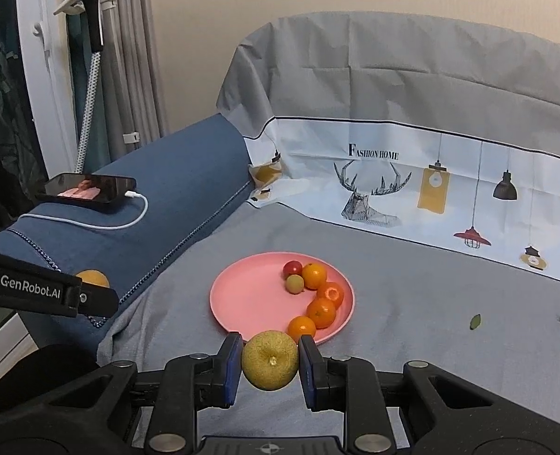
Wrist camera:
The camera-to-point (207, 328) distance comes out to 44.4 cm.
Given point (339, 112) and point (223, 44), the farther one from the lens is point (223, 44).
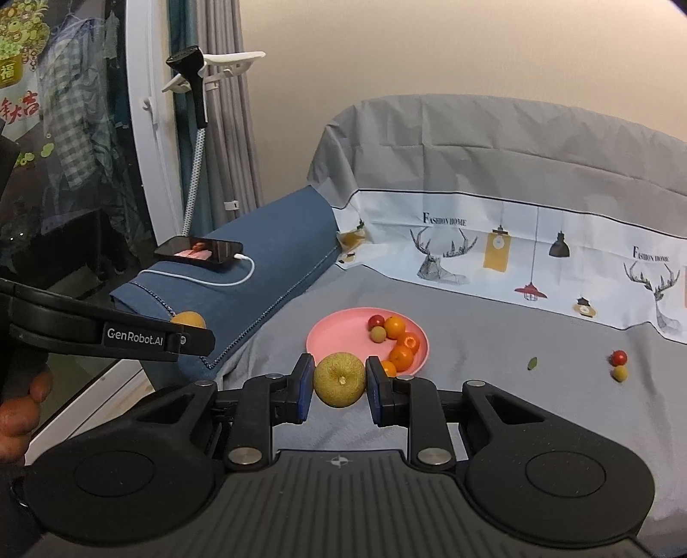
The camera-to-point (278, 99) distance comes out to 104.3 cm.
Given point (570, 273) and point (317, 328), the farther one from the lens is point (570, 273).
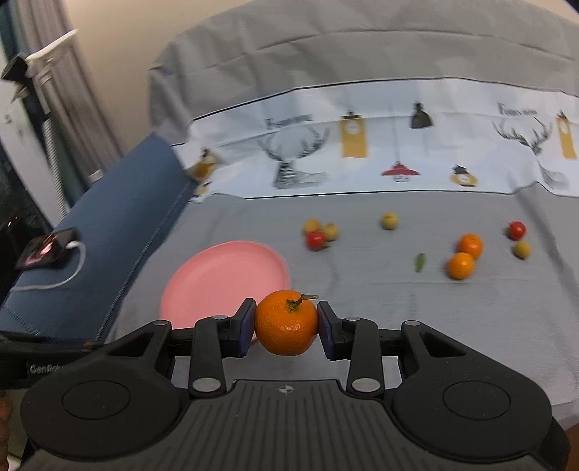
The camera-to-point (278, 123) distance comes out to 62.5 cm.
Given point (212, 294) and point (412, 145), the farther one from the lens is point (412, 145).
